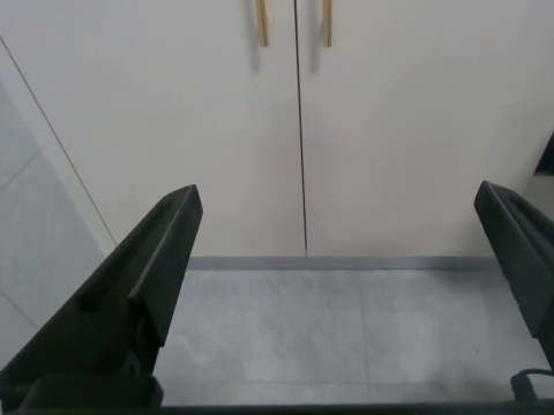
What's the extra depth of the surface at (281, 359) beyond the surface at (470, 150)?
(A) 8 cm
(B) 37 cm
(C) 80 cm
(D) 18 cm
Answer: D
How far apart are the cabinet doors @ (291, 117) and the surface at (218, 232) in real space, point to point?
(A) 65 cm
(B) 95 cm
(C) 30 cm
(D) 44 cm
Answer: C
How far into the scene is the cabinet doors @ (291, 117), counting from the camera?
(A) 113 cm
(B) 227 cm
(C) 57 cm
(D) 455 cm
Answer: C
distance from camera to the surface at (388, 104)?
(A) 54 cm
(B) 80 cm
Answer: A
Determine whether the surface at (173, 48) is positioned farther from the camera than the surface at (218, 232).
(A) No
(B) Yes
Answer: A
